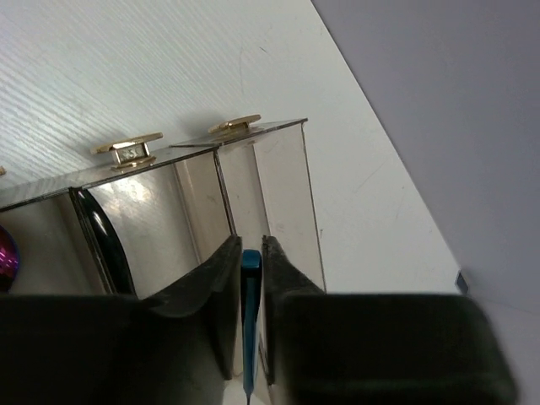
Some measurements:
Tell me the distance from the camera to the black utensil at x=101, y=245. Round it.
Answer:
21 centimetres.
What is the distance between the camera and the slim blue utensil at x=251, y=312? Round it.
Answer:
14 centimetres.
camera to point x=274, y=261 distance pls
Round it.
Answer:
11 centimetres.
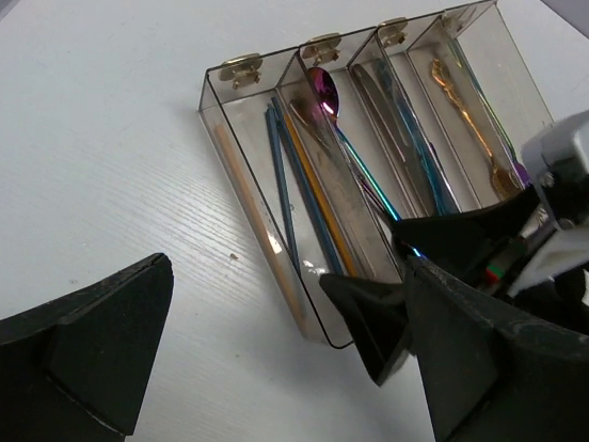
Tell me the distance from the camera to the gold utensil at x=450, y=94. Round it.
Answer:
46 centimetres.
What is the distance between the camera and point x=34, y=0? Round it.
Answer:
34 centimetres.
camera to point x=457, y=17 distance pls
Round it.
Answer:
42 centimetres.
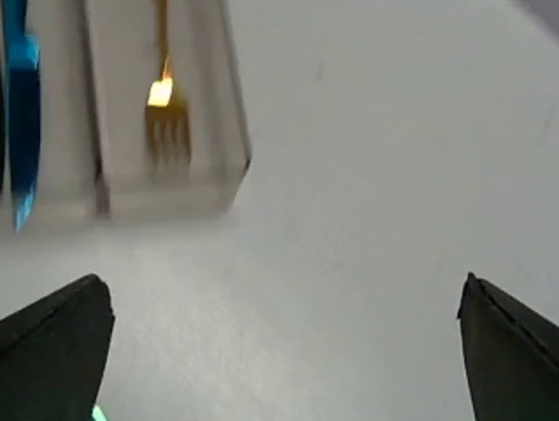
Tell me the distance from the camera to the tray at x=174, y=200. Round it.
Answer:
43 centimetres.
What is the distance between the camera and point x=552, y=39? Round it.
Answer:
52 centimetres.
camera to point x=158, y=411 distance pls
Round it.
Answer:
39 centimetres.
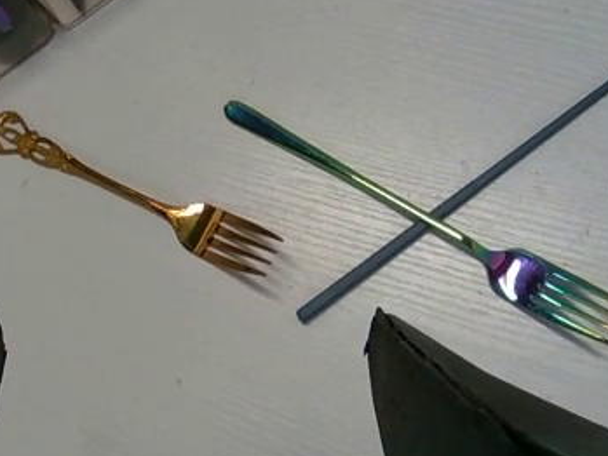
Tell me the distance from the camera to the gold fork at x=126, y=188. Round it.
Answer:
36 centimetres.
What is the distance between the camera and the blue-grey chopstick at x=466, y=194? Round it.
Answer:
33 centimetres.
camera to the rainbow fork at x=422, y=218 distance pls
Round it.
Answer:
33 centimetres.
